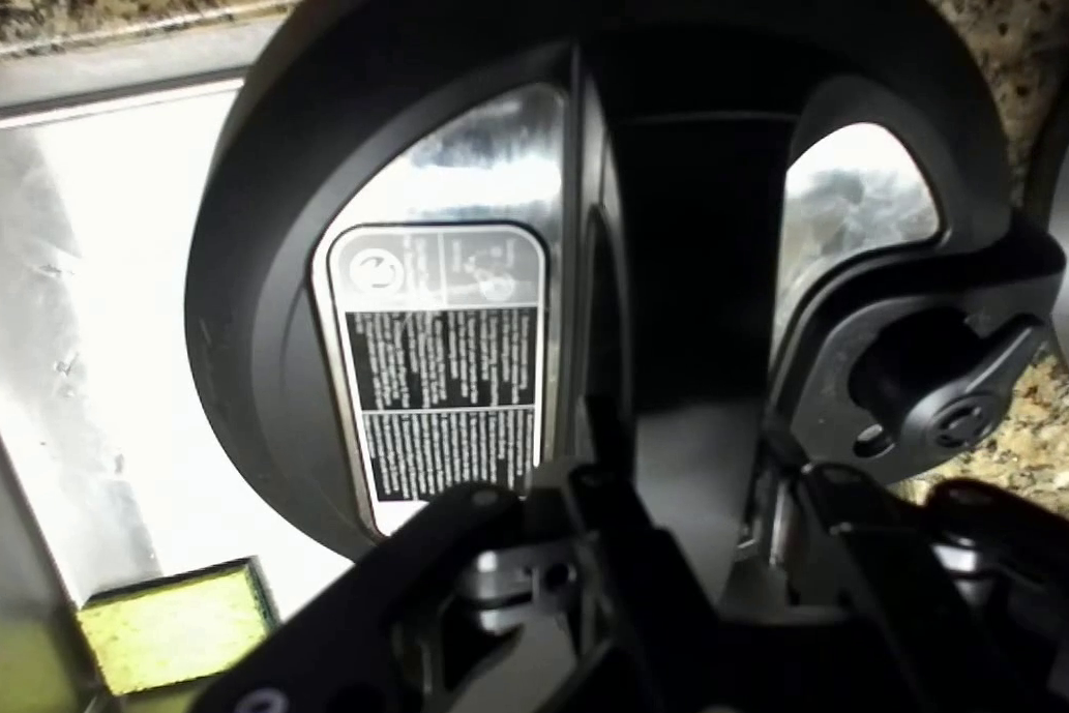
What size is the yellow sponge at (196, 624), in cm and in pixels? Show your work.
True size ≈ 12.2 cm
Edges: (92, 649), (268, 607)
Size in pixels = √((268 - 92)² + (649 - 607)²) = 181 px
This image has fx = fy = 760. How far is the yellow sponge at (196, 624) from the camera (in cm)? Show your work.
Depth = focal length × true size / size in pixels = 760 × 12.2 / 181 = 51.2 cm
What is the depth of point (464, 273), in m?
0.165
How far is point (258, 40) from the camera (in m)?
0.331
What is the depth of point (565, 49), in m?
0.139
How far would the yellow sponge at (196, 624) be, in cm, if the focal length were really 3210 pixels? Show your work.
Depth = focal length × true size / size in pixels = 3210 × 12.2 / 181 = 216.4 cm
